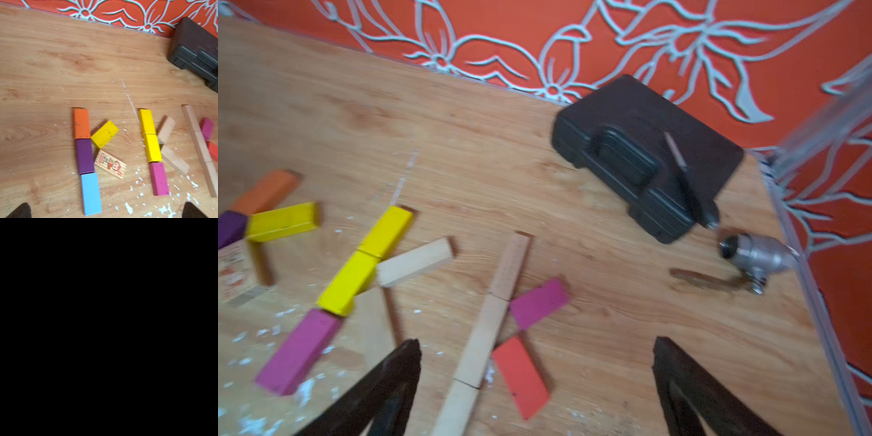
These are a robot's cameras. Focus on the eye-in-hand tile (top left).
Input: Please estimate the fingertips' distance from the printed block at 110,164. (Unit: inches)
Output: 7.7 in.
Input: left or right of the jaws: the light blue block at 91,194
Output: Left.
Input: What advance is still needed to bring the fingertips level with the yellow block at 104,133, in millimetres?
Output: 207 mm.
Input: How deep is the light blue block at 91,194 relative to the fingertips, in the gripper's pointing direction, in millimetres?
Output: 117 mm.
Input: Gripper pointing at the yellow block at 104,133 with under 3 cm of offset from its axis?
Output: No.
